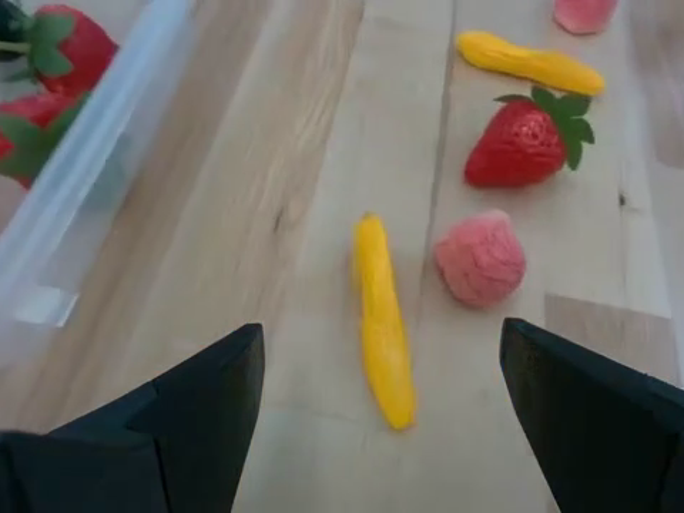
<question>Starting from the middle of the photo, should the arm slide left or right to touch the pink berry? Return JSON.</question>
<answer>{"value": "right"}</answer>
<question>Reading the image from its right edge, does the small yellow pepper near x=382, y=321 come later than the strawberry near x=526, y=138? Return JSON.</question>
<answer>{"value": "yes"}</answer>
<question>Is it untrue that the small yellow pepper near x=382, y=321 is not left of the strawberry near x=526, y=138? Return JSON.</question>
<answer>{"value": "yes"}</answer>
